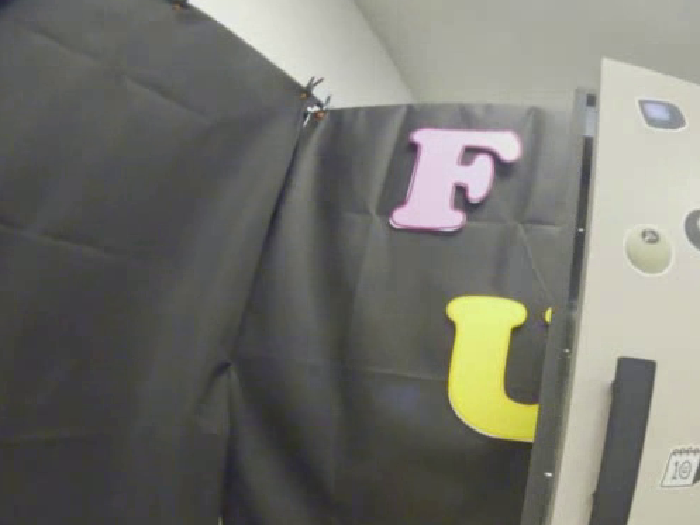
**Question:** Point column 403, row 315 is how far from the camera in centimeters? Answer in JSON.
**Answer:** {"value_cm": 96.8}

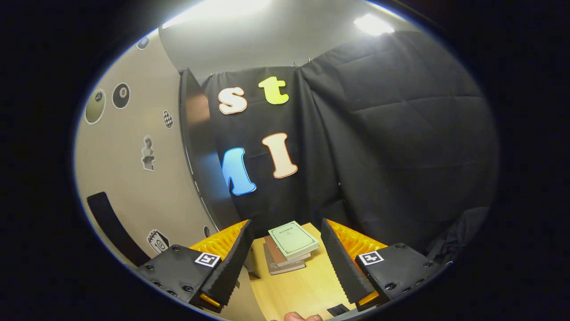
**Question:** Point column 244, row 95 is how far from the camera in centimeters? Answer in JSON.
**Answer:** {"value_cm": 83.2}

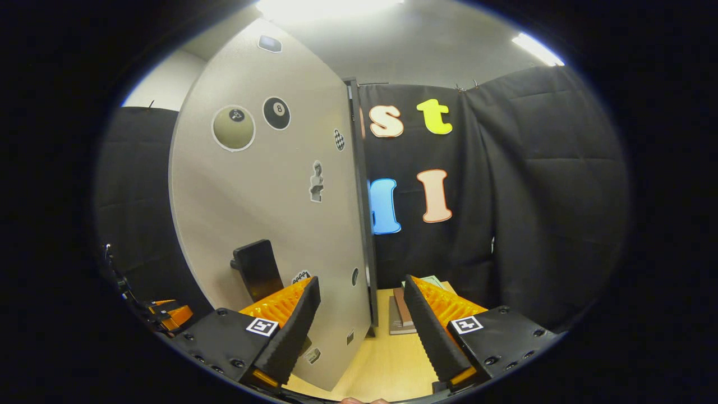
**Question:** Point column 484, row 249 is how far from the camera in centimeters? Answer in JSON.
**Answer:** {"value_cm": 76.5}

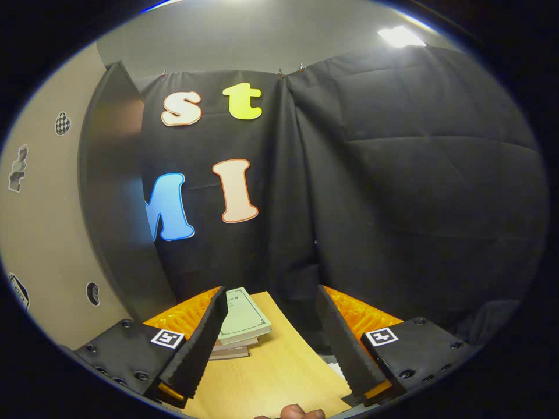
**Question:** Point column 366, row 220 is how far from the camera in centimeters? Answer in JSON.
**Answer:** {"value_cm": 59.6}

